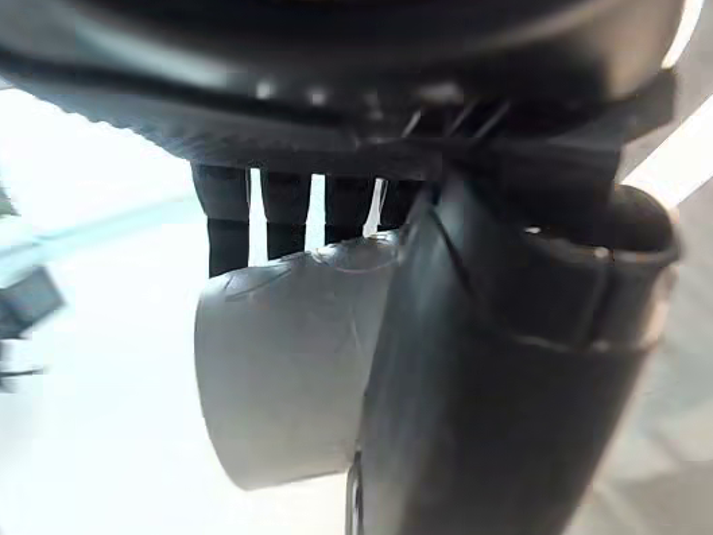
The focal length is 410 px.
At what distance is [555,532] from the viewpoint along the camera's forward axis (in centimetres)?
6.8

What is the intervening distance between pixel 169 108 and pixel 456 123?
0.128 ft

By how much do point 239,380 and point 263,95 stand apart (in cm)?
6.9

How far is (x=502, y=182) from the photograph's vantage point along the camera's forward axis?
5.7 cm

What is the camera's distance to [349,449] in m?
0.097

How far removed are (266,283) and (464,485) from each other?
6.3 cm

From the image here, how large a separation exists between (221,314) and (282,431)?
0.032 metres

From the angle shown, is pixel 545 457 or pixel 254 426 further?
pixel 254 426

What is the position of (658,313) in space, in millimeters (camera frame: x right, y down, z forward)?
(38, 6, 52)

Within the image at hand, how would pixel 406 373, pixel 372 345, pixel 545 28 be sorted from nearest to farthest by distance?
pixel 545 28
pixel 406 373
pixel 372 345

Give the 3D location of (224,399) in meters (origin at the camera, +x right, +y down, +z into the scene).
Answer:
(-0.032, 0.032, 0.099)

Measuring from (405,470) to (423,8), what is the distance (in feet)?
0.223

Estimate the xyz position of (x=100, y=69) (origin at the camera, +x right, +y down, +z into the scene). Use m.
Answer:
(-0.031, -0.024, 0.049)

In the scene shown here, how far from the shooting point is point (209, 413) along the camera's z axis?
0.100m

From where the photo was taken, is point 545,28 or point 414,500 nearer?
point 545,28

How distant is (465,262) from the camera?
5.4 centimetres

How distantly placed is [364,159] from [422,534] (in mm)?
66

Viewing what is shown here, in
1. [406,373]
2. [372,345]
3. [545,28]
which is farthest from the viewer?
[372,345]

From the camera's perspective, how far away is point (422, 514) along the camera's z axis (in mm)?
71

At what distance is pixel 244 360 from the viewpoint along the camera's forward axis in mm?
98

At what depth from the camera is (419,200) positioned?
0.065 meters

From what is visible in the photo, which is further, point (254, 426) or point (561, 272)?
point (254, 426)

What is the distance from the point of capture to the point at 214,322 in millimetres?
102
